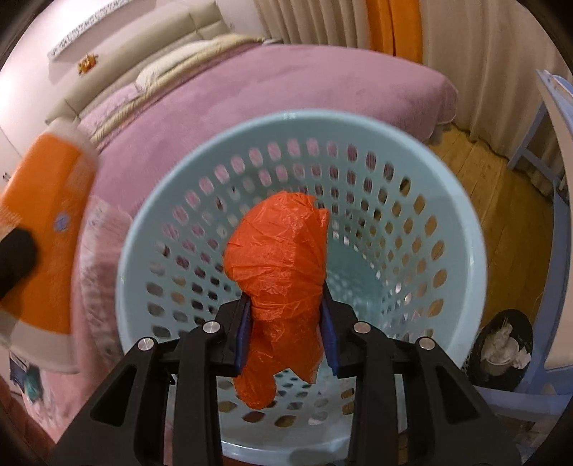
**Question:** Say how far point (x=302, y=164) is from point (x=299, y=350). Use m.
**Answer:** 0.187 metres.

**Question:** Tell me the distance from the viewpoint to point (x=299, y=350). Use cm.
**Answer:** 10.1 centimetres.

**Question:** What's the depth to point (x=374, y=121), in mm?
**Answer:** 164 millimetres.

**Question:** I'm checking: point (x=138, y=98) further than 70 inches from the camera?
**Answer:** No.

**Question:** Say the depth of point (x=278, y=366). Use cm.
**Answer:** 10.1 centimetres.

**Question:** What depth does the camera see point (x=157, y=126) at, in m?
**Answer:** 0.768 metres.

